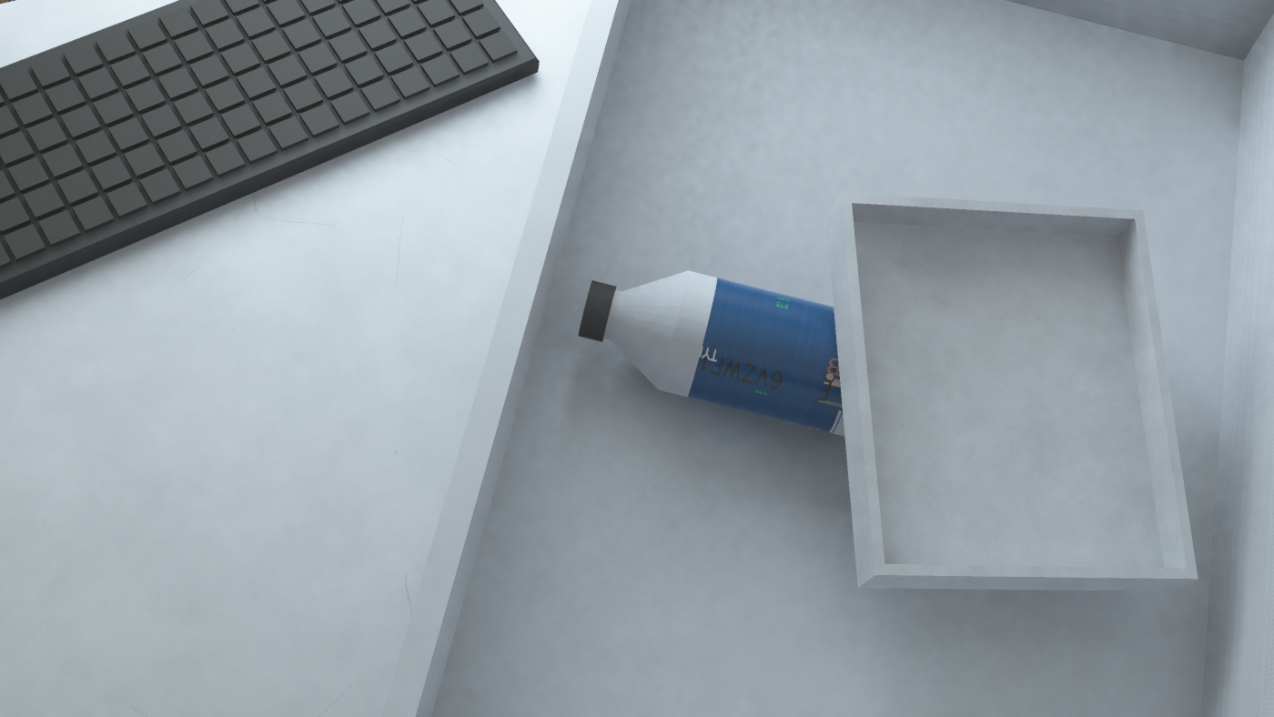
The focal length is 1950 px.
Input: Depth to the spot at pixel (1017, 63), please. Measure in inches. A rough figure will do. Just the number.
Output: 46
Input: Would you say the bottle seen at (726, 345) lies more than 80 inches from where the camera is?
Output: No.
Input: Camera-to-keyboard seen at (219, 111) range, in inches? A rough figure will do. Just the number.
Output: 42
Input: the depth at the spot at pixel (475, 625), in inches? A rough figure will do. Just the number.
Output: 38
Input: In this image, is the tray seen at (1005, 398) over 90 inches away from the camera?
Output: No.
